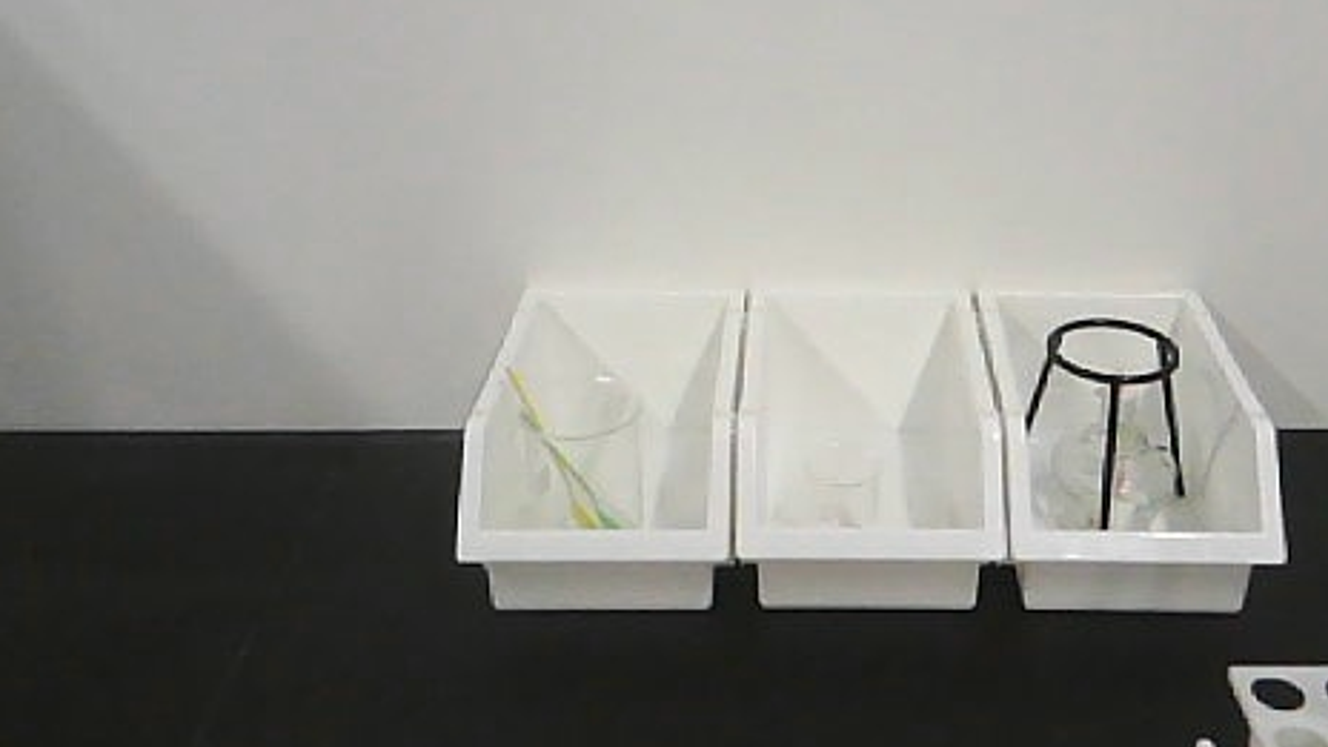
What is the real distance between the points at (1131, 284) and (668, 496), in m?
0.354
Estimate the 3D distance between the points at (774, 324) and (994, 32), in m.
0.252
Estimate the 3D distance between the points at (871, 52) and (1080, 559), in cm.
35.3
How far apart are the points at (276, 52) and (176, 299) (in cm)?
20.5
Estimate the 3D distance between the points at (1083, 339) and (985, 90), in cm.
19.1
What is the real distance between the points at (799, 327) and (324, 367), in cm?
35.0
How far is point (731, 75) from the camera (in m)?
0.938
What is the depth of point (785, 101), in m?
0.946
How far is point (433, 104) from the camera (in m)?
0.939
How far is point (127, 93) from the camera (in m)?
0.944
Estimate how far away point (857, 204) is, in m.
0.974
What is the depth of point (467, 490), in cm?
81.7
